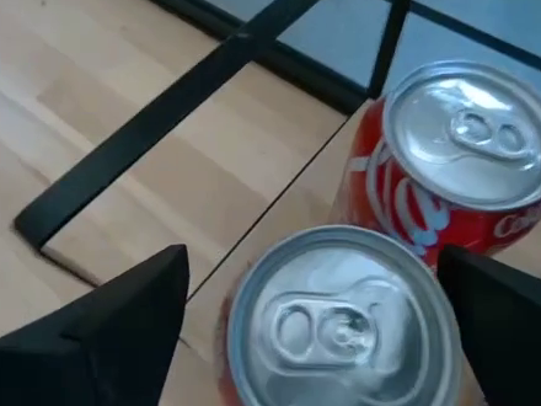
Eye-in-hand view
larger camera distance the red can at column 461, row 159 or the surface at column 32, row 153 - the surface at column 32, row 153
black rail pixel - column 129, row 134
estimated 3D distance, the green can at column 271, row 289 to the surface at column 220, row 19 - not in view
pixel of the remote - not found
the silver-topped can at column 344, row 325 range from camera - 10 centimetres
